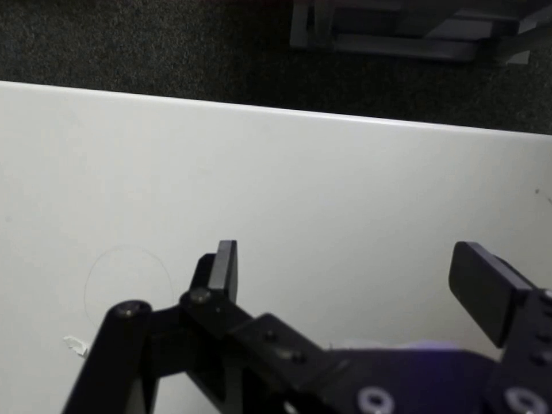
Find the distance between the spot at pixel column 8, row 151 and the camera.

32.0 centimetres

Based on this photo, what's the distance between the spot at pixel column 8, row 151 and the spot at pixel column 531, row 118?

124.4 centimetres

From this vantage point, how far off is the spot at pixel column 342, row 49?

105.9 centimetres

